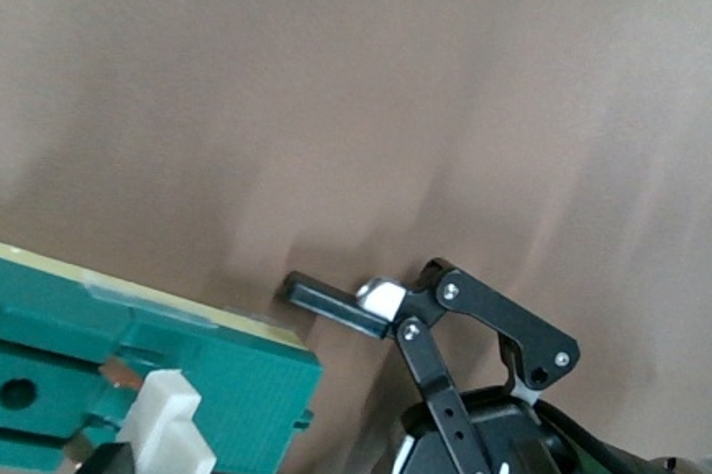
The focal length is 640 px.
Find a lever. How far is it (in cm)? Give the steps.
Pixel: (174, 473)
Endpoints: (135, 463), (208, 444)
Size in the image = sqrt((208 - 135)^2 + (463 - 444)^2) = 75 px
Real size: about 1.8 cm
Depth = focal length * real size / size in the image = 640 * 1.8 / 75 = 15.4 cm
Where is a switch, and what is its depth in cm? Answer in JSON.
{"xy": [66, 360], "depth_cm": 15.9}
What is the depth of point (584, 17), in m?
0.263
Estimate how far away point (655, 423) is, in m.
0.356
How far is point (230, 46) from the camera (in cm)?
20.3
